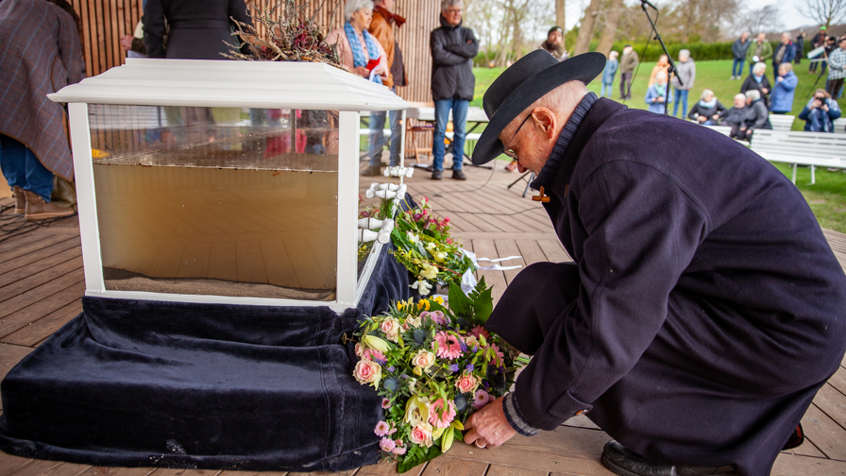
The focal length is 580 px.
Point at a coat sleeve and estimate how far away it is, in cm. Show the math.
Pixel: (612, 289)
Edges: (548, 429), (665, 176)
Apparent size = √((665 − 548)² + (429 − 176)²) = 279 px
Real size ≈ 50.4 cm
Depth = focal length × real size ÷ apparent size = 580 × 50.4 ÷ 279 = 104.8 cm
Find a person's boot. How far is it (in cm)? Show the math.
Pixel: (43, 208)
Edges: (26, 204), (75, 212)
Apparent size = √((75 − 26)² + (212 − 204)²) = 50 px
Real size ≈ 25.9 cm
Depth = focal length × real size ÷ apparent size = 580 × 25.9 ÷ 50 = 300.4 cm
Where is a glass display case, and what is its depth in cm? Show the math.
Pixel: (220, 181)
Edges: (76, 170), (356, 190)
Apparent size = √((356 − 76)² + (190 − 170)²) = 281 px
Real size ≈ 65.9 cm
Depth = focal length × real size ÷ apparent size = 580 × 65.9 ÷ 281 = 136.0 cm
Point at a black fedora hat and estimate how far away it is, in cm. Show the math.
Pixel: (528, 92)
Edges: (473, 149), (600, 53)
Apparent size = √((600 − 473)² + (149 − 53)²) = 159 px
Real size ≈ 34.4 cm
Depth = focal length × real size ÷ apparent size = 580 × 34.4 ÷ 159 = 125.5 cm
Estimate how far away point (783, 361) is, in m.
1.125
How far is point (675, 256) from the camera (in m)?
1.026
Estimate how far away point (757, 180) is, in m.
1.110
